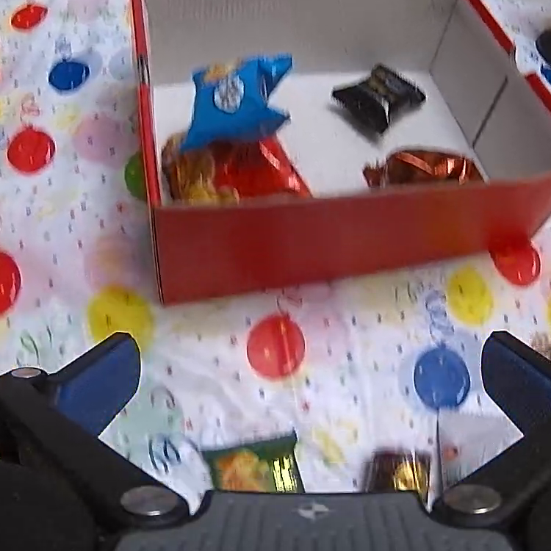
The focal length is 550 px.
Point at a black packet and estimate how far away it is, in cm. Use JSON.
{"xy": [378, 100], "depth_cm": 45.1}
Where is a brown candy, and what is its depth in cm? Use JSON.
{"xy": [397, 471], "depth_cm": 27.9}
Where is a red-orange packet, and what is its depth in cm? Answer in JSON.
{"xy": [230, 173], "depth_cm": 34.1}
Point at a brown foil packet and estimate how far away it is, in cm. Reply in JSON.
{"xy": [425, 167], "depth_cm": 36.4}
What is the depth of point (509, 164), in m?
0.43
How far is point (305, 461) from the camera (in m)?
0.30
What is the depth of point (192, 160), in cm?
34.6
